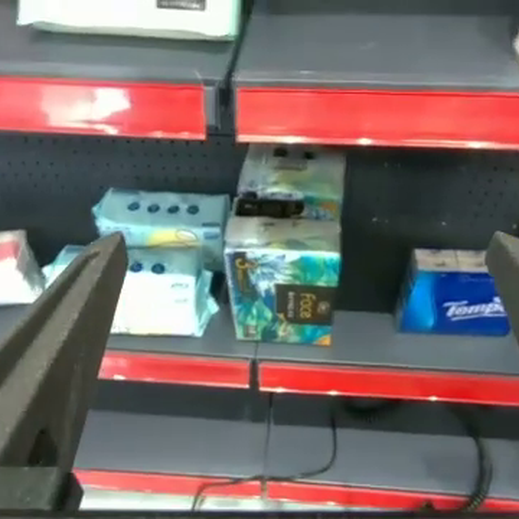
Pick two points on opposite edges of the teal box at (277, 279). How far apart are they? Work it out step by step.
Physical size ≈ 13.2 cm
Endpoints: (227, 277), (338, 283)
Apparent size = √((338 - 227)² + (283 - 277)²) = 111 px
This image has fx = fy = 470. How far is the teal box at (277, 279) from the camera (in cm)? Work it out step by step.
Distance from the camera = focal length · physical size / apparent size = 470 · 13.2 / 111 = 55.9 cm
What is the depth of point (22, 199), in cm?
81.6
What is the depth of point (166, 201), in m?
0.724
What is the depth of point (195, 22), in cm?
37.3
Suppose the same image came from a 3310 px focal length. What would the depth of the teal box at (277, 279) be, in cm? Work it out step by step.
Distance from the camera = focal length · physical size / apparent size = 3310 · 13.2 / 111 = 393.6 cm
